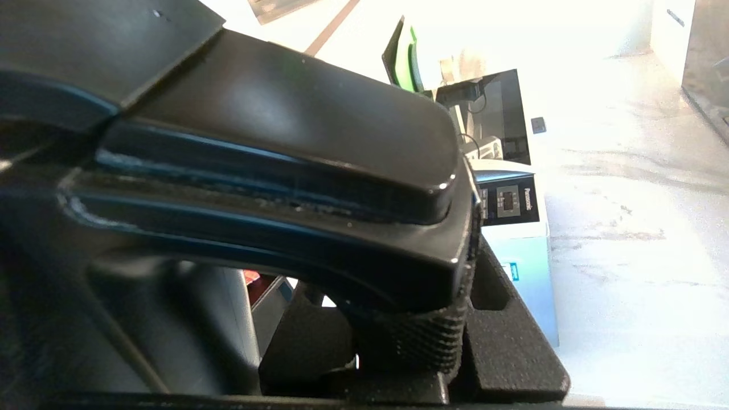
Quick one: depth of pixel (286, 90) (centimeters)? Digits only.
6.2
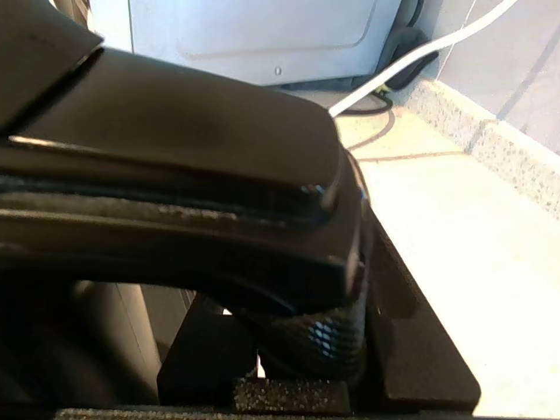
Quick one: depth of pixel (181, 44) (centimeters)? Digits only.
34.2
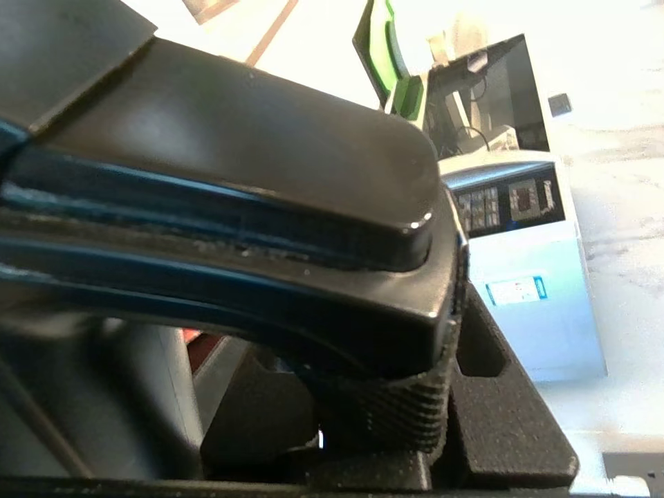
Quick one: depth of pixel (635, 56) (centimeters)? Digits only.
106.8
